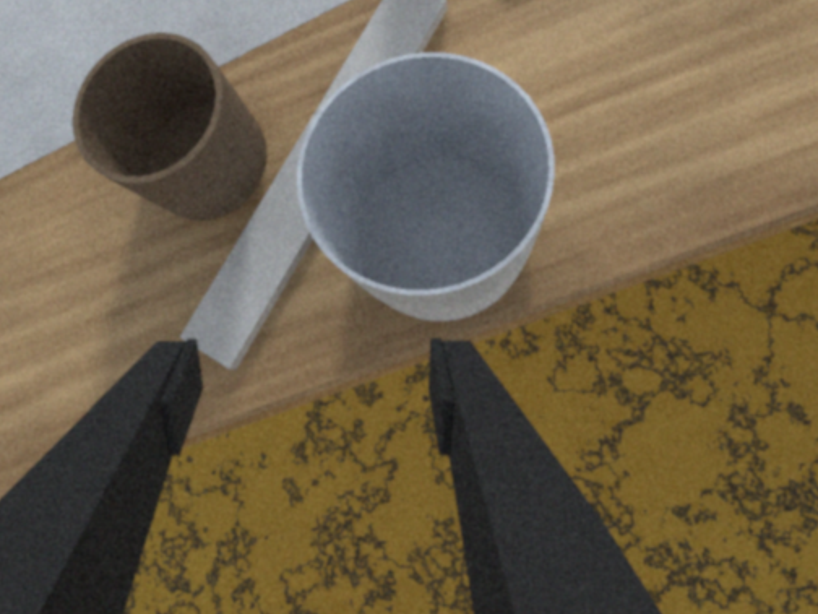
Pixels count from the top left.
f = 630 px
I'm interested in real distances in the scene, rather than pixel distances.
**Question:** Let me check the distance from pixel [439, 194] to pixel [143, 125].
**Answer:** 11.6 cm

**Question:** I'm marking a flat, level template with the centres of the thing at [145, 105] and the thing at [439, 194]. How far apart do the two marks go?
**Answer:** 9.7 cm

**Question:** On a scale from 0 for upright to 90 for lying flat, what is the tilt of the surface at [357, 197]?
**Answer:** 4 deg

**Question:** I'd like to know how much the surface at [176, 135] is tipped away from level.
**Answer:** 0 deg

